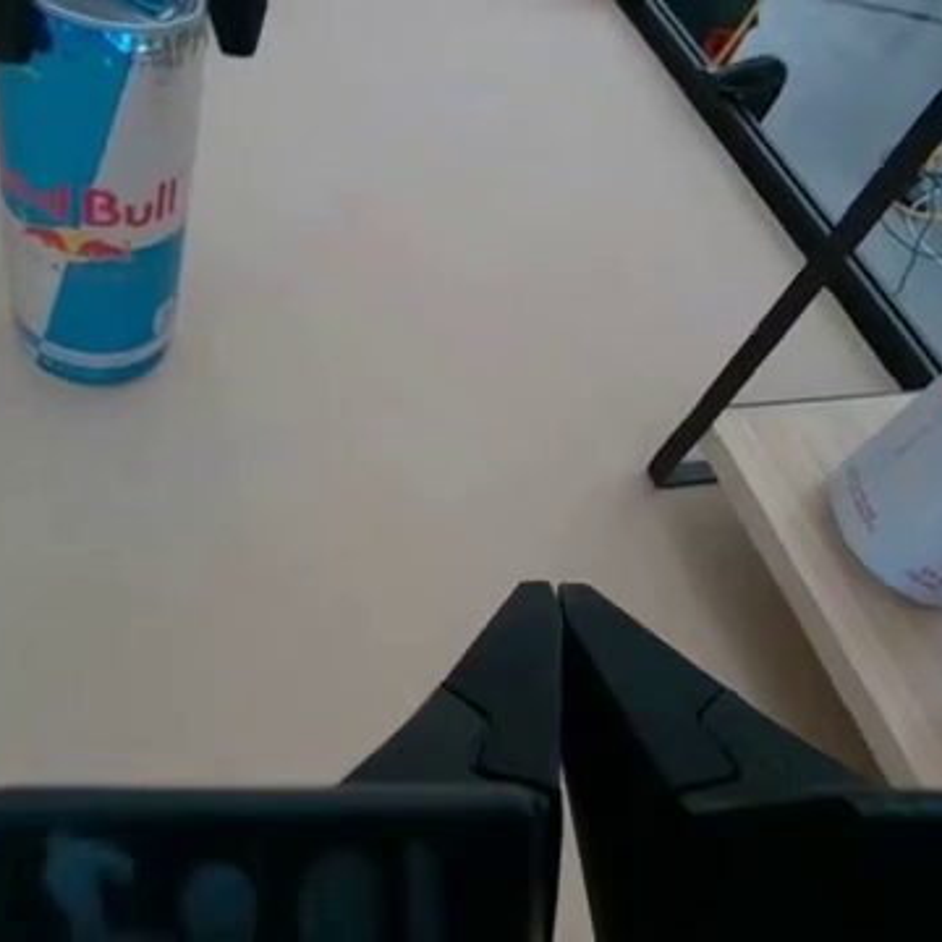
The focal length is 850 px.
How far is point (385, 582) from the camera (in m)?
0.29
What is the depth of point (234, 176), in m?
0.39
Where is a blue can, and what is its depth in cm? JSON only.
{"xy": [95, 103], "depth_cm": 22.5}
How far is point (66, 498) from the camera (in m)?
0.26
